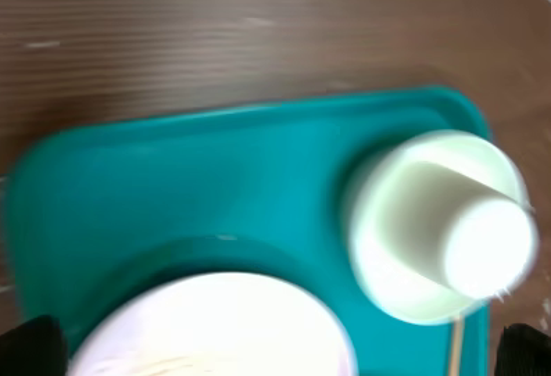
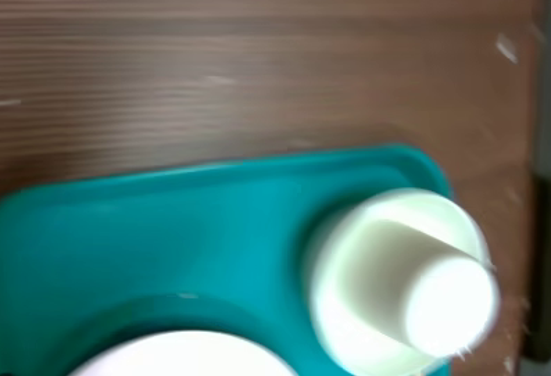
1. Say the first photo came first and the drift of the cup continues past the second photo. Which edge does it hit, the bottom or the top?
the bottom
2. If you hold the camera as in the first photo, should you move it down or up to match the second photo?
up
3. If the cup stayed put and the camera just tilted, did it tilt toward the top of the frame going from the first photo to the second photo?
yes
